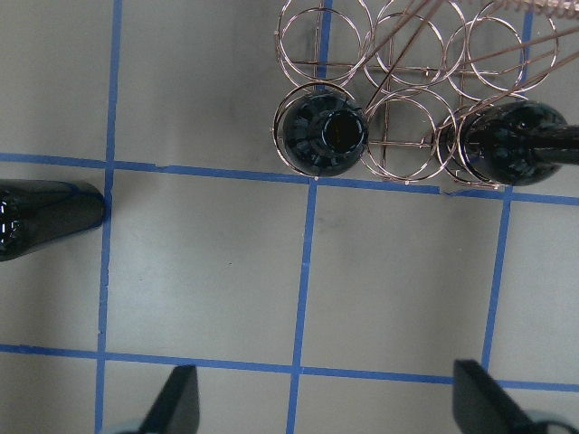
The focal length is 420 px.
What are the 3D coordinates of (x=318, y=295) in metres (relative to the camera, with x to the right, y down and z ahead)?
(0.030, 0.100, 0.517)

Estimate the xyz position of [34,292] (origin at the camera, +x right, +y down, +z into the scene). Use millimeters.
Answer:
(-321, 97, 514)

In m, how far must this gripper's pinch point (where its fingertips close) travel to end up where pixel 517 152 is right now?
0.26

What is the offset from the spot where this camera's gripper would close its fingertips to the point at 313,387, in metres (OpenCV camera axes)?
(0.013, 0.159, 0.369)

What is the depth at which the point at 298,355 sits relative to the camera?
524mm

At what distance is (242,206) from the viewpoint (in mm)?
505

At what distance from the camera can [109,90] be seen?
0.49 m

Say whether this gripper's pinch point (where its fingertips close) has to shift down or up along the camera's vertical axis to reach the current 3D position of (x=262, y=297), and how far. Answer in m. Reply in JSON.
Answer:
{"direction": "down", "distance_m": 0.042}

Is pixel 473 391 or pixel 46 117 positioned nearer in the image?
pixel 473 391

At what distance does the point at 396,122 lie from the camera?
0.50 metres

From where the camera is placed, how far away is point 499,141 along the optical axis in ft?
1.13

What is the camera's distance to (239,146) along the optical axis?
1.633 ft

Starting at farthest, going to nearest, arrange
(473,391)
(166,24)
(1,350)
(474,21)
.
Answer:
1. (1,350)
2. (166,24)
3. (474,21)
4. (473,391)

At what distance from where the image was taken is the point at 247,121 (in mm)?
495

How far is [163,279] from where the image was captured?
51.3 centimetres

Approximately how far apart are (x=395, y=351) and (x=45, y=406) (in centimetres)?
45.0

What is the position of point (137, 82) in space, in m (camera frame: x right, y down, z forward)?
(-0.185, -0.154, 0.489)

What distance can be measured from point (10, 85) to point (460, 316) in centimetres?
61.1

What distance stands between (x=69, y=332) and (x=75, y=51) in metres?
0.34

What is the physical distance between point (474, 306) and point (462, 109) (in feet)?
0.79

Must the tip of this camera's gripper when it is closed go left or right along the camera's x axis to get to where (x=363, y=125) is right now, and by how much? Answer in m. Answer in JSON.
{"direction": "right", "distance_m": 0.029}

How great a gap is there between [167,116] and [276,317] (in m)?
0.28

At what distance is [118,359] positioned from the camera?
1.715 feet

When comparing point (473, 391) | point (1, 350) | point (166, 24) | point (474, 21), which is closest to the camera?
point (473, 391)

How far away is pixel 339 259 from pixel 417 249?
9.6cm
